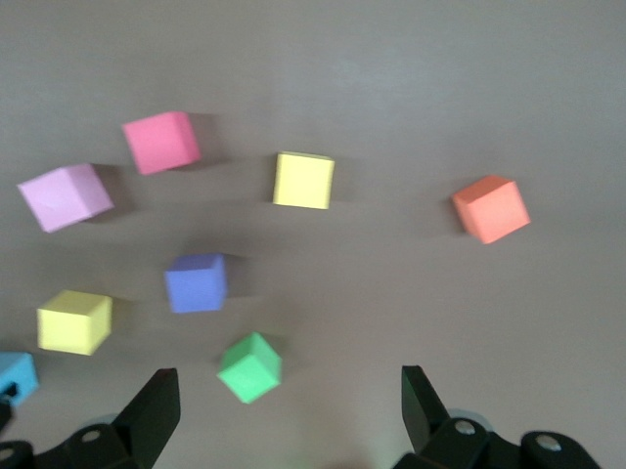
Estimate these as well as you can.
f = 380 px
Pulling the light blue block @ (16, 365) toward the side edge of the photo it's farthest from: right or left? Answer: right
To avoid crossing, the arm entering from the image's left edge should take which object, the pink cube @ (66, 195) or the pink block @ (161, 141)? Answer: the pink cube
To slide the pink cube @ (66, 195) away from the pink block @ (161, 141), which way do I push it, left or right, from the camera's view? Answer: left
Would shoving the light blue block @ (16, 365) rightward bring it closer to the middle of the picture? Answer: yes
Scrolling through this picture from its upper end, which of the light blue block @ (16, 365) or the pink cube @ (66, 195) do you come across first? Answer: the pink cube
